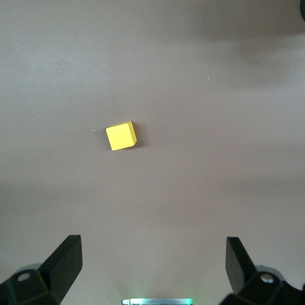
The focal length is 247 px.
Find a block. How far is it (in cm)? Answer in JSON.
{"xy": [121, 136], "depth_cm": 51.5}
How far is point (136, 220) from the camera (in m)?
0.618
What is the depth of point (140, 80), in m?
0.537
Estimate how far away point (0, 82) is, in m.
0.544
